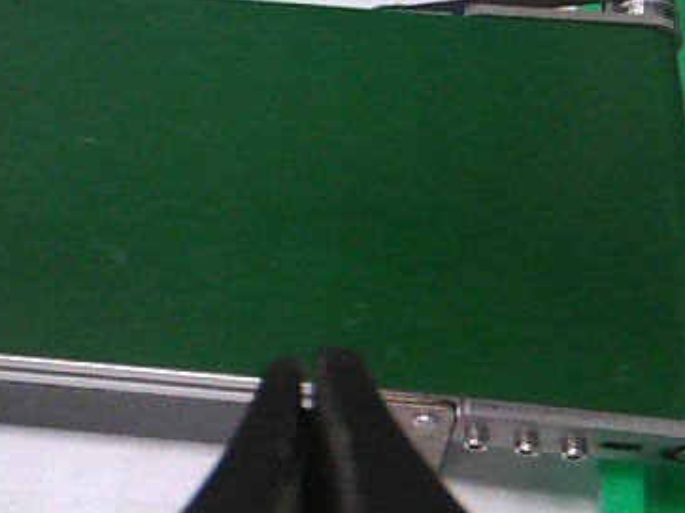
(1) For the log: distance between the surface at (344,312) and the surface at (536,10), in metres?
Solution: 0.142 m.
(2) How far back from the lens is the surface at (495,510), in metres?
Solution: 0.329 m.
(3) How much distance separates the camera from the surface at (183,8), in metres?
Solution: 0.340 m.
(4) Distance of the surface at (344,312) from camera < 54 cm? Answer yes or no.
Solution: Yes.
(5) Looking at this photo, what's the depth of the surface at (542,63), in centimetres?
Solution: 33.3 cm.
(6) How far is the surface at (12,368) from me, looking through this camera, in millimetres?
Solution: 279 mm.
